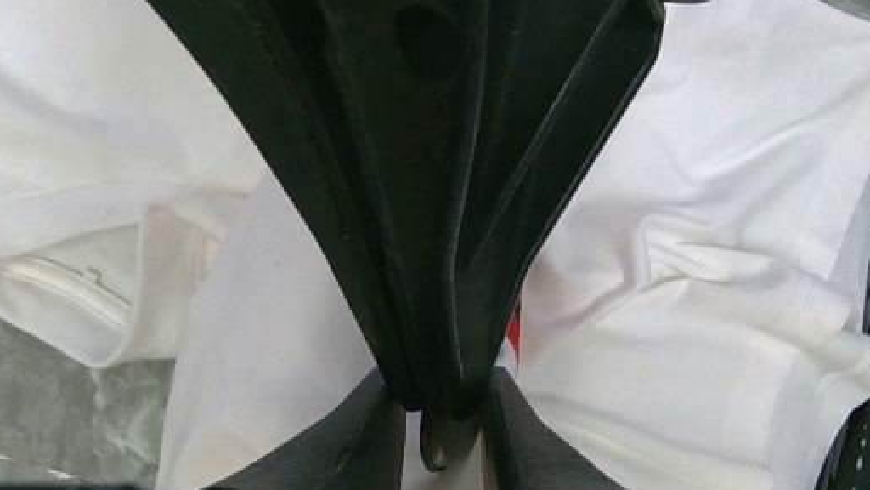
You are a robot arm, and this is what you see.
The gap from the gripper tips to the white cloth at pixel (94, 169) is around 7.6 in.
